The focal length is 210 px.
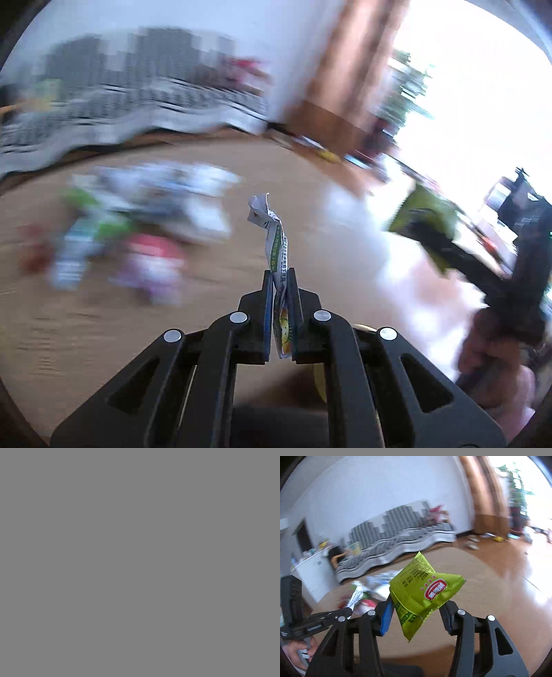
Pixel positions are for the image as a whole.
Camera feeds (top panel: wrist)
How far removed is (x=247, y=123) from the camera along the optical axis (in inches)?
44.43

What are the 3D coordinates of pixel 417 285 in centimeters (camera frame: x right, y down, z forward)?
(29.6, 12.9, 36.1)

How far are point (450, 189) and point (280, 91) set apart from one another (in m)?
2.699

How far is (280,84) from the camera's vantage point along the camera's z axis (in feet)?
6.214

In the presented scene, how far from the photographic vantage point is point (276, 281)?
11.1 cm

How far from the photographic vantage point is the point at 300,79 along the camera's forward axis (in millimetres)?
1972

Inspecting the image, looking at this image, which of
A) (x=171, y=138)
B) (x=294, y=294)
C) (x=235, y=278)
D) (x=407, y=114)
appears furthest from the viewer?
(x=407, y=114)

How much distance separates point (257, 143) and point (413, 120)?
276.6 centimetres

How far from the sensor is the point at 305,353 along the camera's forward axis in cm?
6.3

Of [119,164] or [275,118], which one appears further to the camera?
[275,118]

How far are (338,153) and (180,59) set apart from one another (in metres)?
1.679

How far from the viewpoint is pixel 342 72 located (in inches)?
67.14

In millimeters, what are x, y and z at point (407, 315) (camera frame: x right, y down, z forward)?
(228, 161, 296)

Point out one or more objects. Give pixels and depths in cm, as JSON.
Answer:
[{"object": "thin white wrapper", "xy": [274, 237], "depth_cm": 12.6}, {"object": "wooden floor", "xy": [310, 192], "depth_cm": 49.5}]

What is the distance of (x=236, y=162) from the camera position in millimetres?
506

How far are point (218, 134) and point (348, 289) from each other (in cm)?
104.5

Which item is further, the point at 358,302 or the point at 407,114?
the point at 407,114

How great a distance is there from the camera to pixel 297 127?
221.8cm
